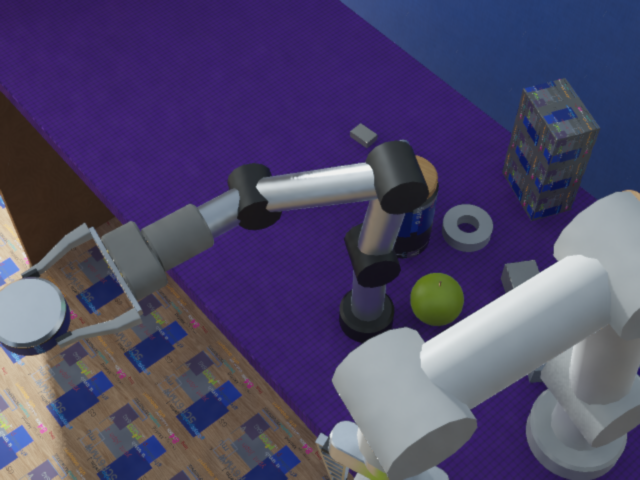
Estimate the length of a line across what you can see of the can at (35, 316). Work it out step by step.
Actual span ≈ 8.7 cm
Opposite edges: (35, 277), (35, 354)
Apparent span = 354 - 277 = 77 px
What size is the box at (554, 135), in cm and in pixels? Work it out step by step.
Actual span ≈ 20.4 cm
Opposite edges: (533, 220), (568, 82)
Apparent span = √((568 - 533)² + (220 - 82)²) = 142 px
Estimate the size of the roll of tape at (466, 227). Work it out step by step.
Actual span ≈ 6.7 cm
Opposite edges: (443, 222), (490, 233)
Apparent span = √((490 - 443)² + (233 - 222)²) = 48 px
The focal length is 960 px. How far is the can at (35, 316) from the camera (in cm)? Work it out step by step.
Depth = focal length × actual span / apparent span = 960 × 8.7 / 77 = 108.5 cm
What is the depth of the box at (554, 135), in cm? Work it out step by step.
Depth = focal length × actual span / apparent span = 960 × 20.4 / 142 = 137.9 cm
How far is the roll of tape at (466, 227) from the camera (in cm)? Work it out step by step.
Depth = focal length × actual span / apparent span = 960 × 6.7 / 48 = 134.0 cm
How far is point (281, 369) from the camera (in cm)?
123.6
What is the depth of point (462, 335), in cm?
80.9
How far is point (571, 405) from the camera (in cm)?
106.0
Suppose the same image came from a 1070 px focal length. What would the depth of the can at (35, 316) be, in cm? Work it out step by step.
Depth = focal length × actual span / apparent span = 1070 × 8.7 / 77 = 120.9 cm
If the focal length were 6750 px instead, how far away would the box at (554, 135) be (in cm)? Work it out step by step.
Depth = focal length × actual span / apparent span = 6750 × 20.4 / 142 = 969.7 cm
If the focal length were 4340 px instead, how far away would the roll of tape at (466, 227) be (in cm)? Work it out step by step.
Depth = focal length × actual span / apparent span = 4340 × 6.7 / 48 = 605.8 cm
